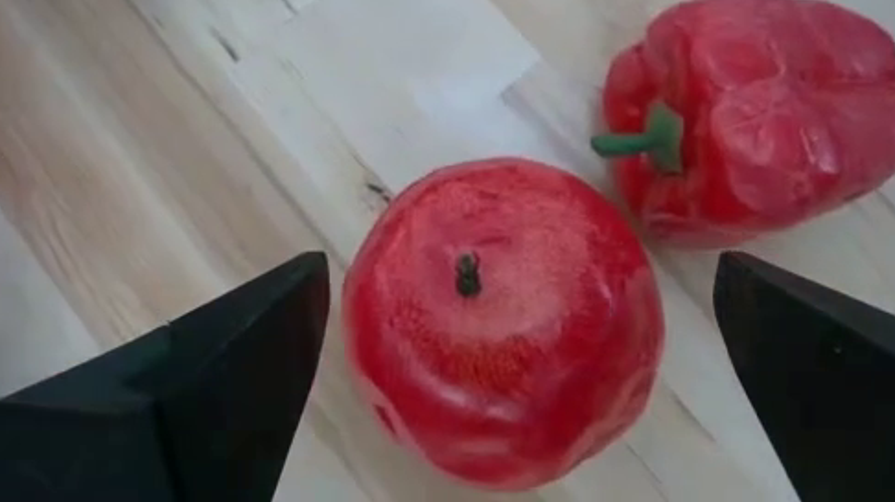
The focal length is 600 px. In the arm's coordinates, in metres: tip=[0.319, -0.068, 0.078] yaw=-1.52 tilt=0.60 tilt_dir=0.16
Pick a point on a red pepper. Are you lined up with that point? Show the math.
Red pepper: at (767, 118)
Where the gripper would land, going straight down: (523, 279)
Error right in the picture ≈ 0.056 m
Error up in the picture ≈ 0.037 m
Picture right, in the arm's axes = (cos(yaw), sin(yaw)) = (cos(-1.52), sin(-1.52)) = (0.051, -0.999)
Picture up, in the arm's axes = (-sin(yaw), cos(yaw)) = (0.999, 0.051)
Move = error right * picture right + error up * picture up = 0.056 * (0.051, -0.999) + 0.037 * (0.999, 0.051) = (0.040, -0.054) m
Target = tip + move = (0.319, -0.068) + (0.040, -0.054) = (0.359, -0.122) m
Length of the move = sqrt(0.040^2 + (-0.054)^2) = 0.067 m
Lined up (within 0.02 m)? 0.067 >= 0.02, so no
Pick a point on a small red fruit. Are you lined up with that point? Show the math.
Small red fruit: at (505, 309)
Where the gripper would land, going straight down: (523, 279)
Error right in the picture ≈ -0.004 m
Error up in the picture ≈ -0.006 m
Picture right, in the arm's axes = (cos(yaw), sin(yaw)) = (cos(-1.52), sin(-1.52)) = (0.051, -0.999)
Picture up, in the arm's axes = (-sin(yaw), cos(yaw)) = (0.999, 0.051)
Move = error right * picture right + error up * picture up = -0.004 * (0.051, -0.999) + (-0.006) * (0.999, 0.051) = (-0.006, 0.004) m
Target = tip + move = (0.319, -0.068) + (-0.006, 0.004) = (0.313, -0.064) m
Length of the move = sqrt((-0.006)^2 + 0.004^2) = 0.007 m
Lined up (within 0.02 m)? 0.007 < 0.02, so yes
